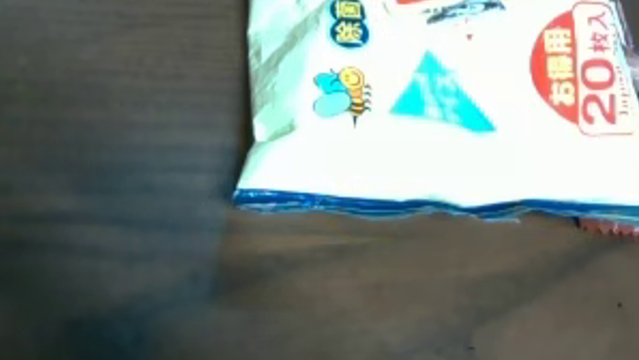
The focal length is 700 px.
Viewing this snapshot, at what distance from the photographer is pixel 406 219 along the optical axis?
8.49 inches

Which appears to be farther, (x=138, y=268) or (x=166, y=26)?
(x=166, y=26)

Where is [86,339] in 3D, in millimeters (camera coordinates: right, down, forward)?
(-57, 39, 165)

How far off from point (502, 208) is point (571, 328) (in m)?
0.048

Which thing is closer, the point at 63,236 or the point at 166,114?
the point at 63,236

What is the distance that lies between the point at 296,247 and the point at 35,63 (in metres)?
0.091

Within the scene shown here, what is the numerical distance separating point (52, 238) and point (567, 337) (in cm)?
15.4

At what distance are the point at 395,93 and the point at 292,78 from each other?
2.8 cm

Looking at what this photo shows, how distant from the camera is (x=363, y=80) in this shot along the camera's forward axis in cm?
19.2

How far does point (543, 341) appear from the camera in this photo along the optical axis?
21.3cm

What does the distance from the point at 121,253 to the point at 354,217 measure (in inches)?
2.75

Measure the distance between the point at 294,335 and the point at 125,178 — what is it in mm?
63

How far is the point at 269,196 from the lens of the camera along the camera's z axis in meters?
0.183

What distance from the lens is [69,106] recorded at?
192mm

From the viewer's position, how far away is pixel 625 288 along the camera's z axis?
9.21 inches

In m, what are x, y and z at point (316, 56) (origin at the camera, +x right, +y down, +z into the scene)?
(-0.001, -0.033, 0.193)

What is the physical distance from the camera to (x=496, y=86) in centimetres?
20.0

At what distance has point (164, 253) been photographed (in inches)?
7.18

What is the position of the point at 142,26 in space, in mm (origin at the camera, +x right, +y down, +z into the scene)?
(-55, -47, 213)

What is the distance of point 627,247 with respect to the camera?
243mm
